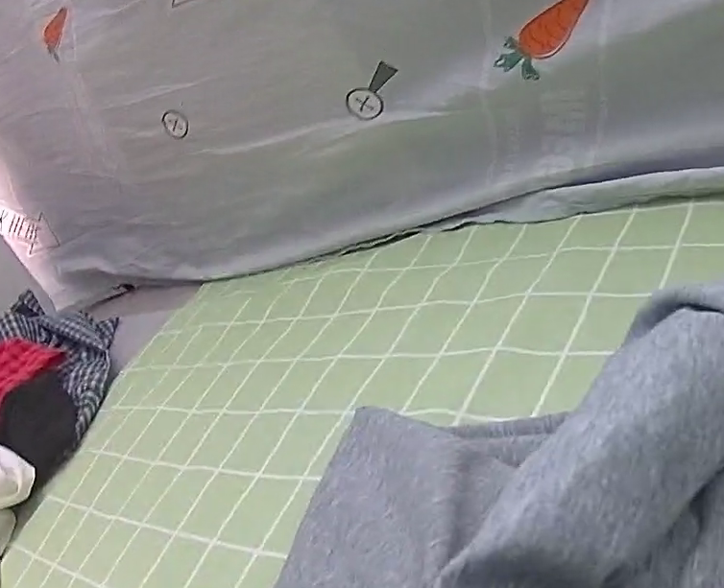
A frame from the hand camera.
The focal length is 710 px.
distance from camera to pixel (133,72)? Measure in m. 0.580 m.
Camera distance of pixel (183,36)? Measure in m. 0.527 m.
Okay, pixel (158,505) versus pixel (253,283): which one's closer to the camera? Pixel (158,505).
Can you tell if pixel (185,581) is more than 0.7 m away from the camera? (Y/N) N.
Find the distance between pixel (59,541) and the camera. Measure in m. 0.448 m.
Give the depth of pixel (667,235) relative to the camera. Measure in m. 0.387 m.
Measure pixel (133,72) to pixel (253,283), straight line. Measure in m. 0.217 m.
